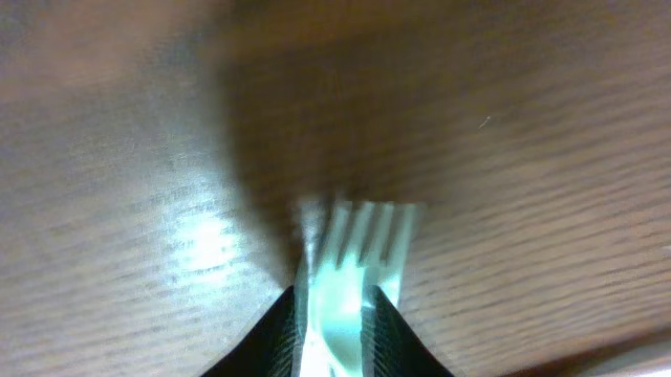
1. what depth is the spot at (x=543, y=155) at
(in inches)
Somewhere near 3.4 inches.
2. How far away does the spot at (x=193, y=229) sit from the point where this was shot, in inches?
I'd estimate 3.6 inches.
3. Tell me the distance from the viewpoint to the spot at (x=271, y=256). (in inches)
Roughly 3.7 inches from the viewpoint.
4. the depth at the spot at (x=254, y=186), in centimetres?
Maybe 8.6 centimetres.
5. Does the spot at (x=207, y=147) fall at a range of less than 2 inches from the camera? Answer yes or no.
no
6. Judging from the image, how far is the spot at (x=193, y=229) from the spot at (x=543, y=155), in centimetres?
They're about 9.2 centimetres apart.
